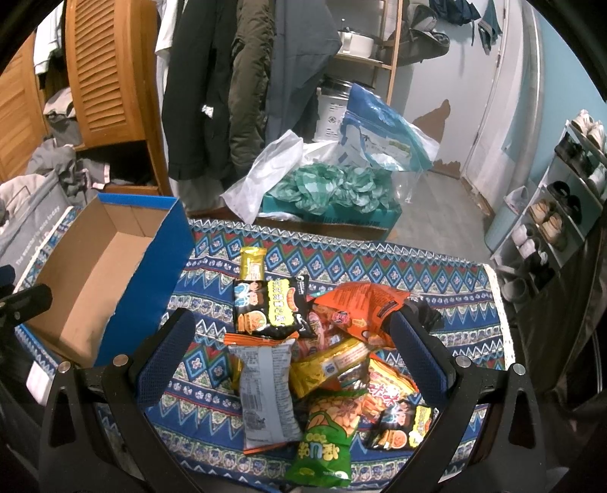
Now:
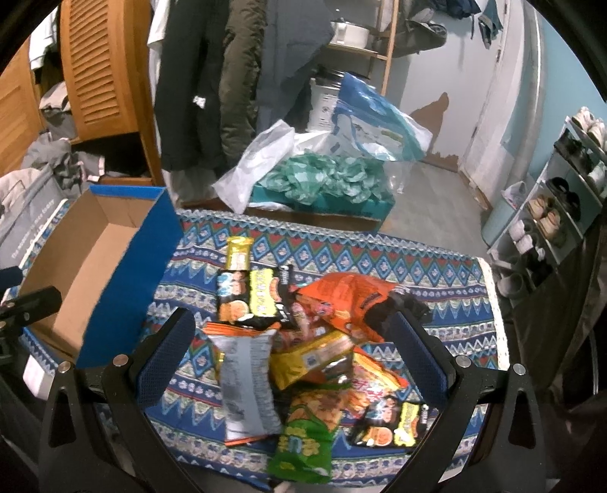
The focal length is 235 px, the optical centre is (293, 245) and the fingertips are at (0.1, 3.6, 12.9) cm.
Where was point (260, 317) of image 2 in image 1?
[278, 327]
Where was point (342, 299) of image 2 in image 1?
[359, 308]
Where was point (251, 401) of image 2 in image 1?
[272, 410]
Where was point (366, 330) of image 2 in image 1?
[384, 337]
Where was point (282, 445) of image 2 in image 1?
[302, 451]
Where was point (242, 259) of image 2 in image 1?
[256, 269]
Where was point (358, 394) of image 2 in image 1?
[374, 399]
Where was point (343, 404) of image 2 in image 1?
[360, 409]
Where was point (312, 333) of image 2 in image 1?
[327, 341]
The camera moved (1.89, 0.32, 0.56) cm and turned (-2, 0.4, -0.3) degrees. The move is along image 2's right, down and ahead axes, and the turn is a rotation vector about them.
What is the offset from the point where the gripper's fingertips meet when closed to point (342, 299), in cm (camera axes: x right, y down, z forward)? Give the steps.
Same point in image 1: (359, 308)
Lens distortion: too large to triangulate
Depth: about 26.1 cm
Right of the camera: about 5.6 cm
Down from the camera: about 6.3 cm
From the fingertips = (right, down, depth) - fingertips = (5.6, 6.3, 26.1) - (0.1, 3.6, 12.9) = (5.5, 2.7, 13.2) cm
Is that point where the fingertips would close? no
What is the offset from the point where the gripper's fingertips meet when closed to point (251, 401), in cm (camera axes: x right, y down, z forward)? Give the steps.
Same point in image 1: (272, 410)
Lens distortion: too large to triangulate
Depth: about 19.9 cm
Right of the camera: about -4.4 cm
Down from the camera: about 16.0 cm
From the fingertips = (right, down, depth) - fingertips = (-4.4, 16.0, 19.9) - (0.1, 3.6, 12.9) = (-4.5, 12.4, 7.0) cm
Is that point where the fingertips would close? no
